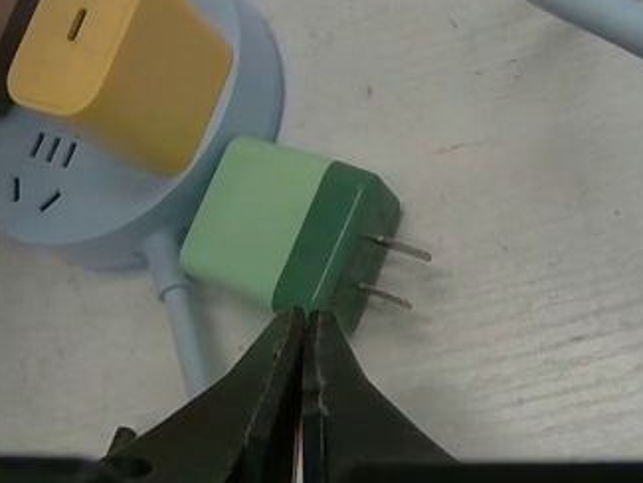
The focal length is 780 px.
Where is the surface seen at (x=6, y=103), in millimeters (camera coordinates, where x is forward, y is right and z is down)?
(230, -93, -41)

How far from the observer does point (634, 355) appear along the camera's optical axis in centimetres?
17.9

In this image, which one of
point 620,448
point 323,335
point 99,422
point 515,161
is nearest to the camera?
point 323,335

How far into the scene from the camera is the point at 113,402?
0.738ft

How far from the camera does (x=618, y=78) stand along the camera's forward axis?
199mm

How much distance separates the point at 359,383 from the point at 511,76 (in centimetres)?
13.0

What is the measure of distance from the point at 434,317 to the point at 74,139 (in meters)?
0.111

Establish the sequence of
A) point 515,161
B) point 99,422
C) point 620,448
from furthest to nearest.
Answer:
point 99,422 → point 515,161 → point 620,448

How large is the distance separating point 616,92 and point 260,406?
0.473 ft

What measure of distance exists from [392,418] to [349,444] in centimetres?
1.1

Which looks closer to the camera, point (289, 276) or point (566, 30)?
point (289, 276)

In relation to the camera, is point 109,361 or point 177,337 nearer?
point 177,337

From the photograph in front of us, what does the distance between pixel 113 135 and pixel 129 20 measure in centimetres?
2.7

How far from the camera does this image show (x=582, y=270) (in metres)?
0.189

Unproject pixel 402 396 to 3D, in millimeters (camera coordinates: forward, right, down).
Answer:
(196, 21, 39)

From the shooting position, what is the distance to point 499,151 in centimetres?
20.5

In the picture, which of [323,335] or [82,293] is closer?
[323,335]

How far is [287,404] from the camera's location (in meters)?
0.105

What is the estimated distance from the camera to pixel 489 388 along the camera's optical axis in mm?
189

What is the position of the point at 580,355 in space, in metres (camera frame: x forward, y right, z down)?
(0.184, 0.062, 0.027)

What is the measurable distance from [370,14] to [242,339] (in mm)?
102

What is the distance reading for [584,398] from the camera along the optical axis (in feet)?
0.593

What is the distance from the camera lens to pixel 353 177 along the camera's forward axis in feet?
0.621
